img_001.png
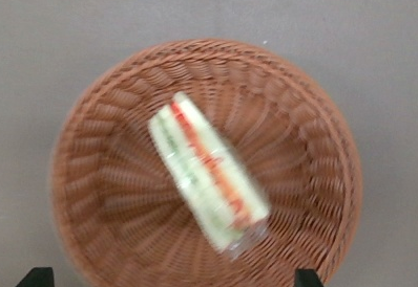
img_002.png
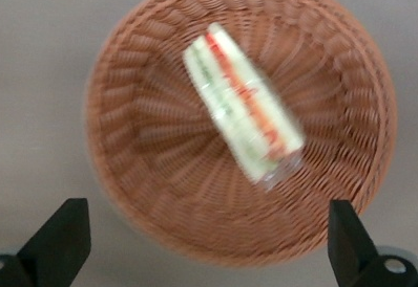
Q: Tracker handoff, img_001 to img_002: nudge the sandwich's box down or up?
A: Up.
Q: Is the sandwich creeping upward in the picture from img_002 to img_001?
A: No.
